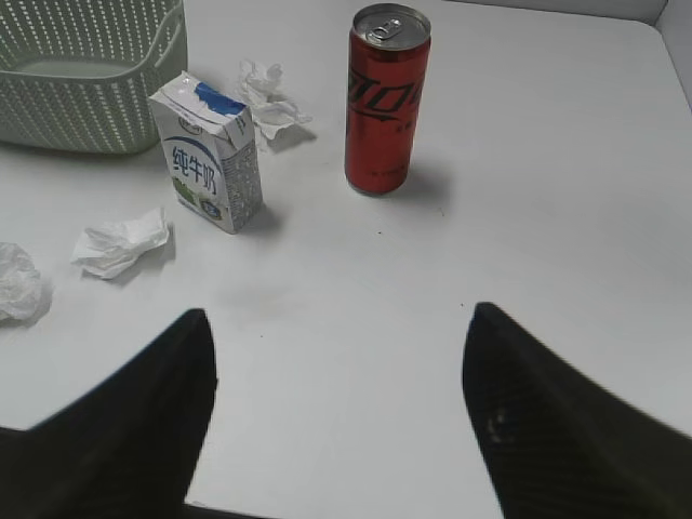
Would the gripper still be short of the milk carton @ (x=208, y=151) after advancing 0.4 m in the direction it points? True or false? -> False.
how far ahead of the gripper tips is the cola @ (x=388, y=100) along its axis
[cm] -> Approximately 28.4 cm.
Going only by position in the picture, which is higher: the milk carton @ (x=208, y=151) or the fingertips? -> The milk carton @ (x=208, y=151).
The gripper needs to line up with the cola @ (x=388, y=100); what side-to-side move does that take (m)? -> Right: 0.038 m.
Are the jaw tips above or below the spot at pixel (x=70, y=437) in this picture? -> Above.
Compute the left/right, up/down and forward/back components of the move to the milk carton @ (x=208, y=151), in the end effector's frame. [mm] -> Left: 89 mm, down: 24 mm, forward: 264 mm.
